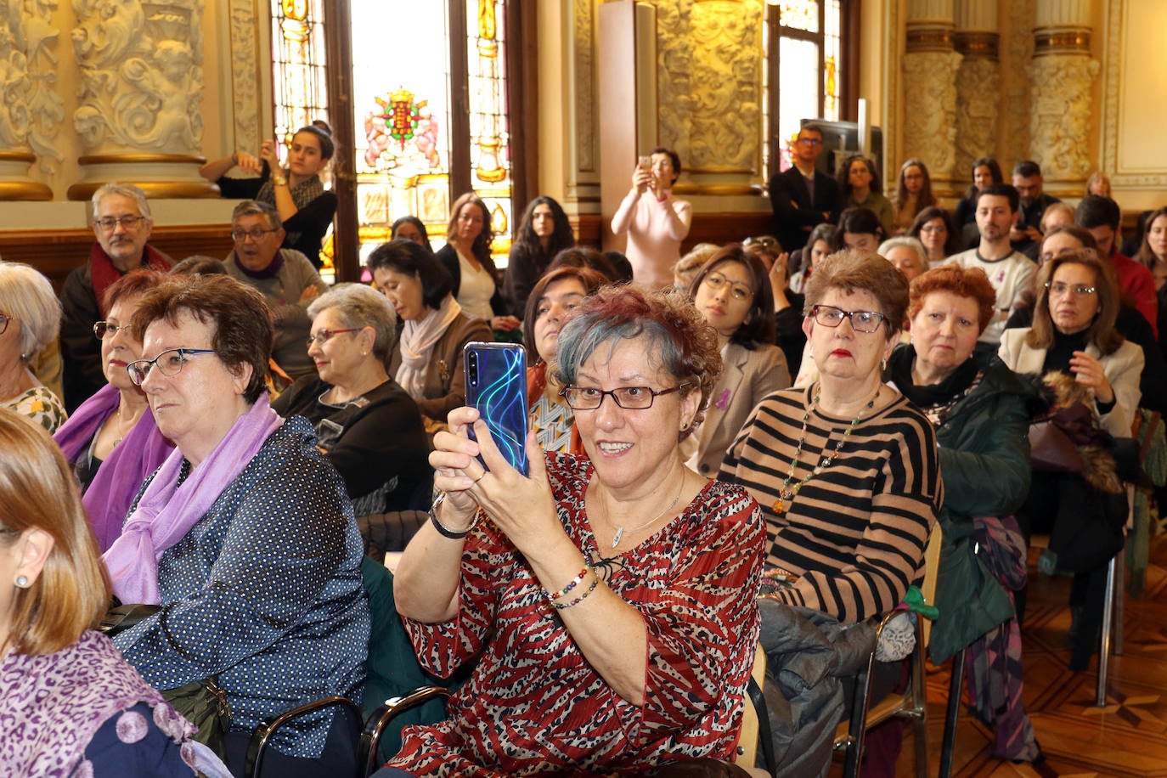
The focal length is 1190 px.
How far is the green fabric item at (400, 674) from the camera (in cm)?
228.3
